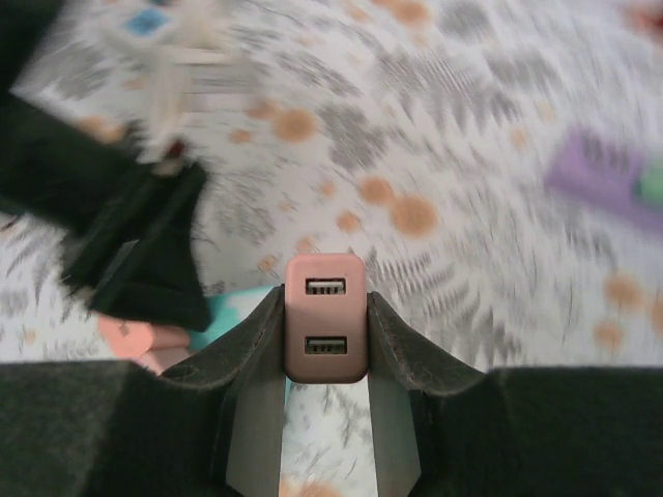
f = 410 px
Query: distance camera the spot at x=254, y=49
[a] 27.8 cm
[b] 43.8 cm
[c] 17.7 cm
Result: [b] 43.8 cm
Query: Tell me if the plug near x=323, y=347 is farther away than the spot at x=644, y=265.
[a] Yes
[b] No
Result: [b] No
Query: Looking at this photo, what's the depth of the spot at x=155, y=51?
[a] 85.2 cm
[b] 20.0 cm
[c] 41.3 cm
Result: [c] 41.3 cm
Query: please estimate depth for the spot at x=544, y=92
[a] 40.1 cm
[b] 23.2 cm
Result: [a] 40.1 cm
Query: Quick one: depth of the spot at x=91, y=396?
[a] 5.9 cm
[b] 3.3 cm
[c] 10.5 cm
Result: [b] 3.3 cm
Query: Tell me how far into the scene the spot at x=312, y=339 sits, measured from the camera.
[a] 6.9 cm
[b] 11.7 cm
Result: [b] 11.7 cm
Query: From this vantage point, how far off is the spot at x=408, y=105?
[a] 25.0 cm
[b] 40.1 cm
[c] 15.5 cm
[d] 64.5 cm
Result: [b] 40.1 cm
